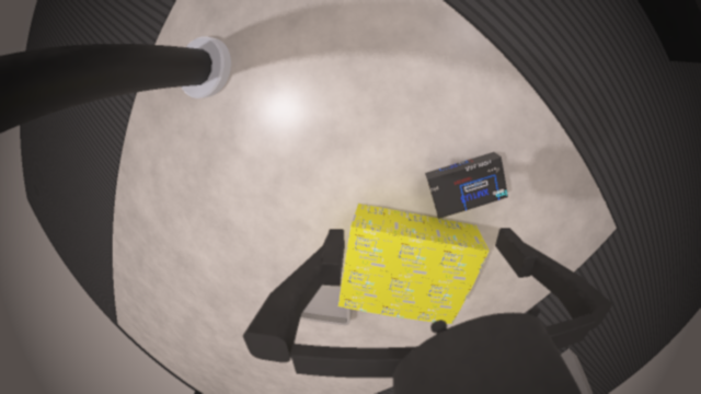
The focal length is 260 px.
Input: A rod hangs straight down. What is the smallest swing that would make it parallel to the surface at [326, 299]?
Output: 90 deg.
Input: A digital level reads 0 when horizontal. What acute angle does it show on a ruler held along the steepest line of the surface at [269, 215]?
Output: 0 deg.
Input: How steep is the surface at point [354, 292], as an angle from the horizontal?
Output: 0 deg.
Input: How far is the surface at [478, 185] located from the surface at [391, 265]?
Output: 141 mm.
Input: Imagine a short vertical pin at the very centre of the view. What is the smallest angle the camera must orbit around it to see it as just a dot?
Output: 24 deg.
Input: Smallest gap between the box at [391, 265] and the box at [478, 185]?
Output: 11 mm.
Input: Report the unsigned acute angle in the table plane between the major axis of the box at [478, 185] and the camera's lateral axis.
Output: 22 deg.
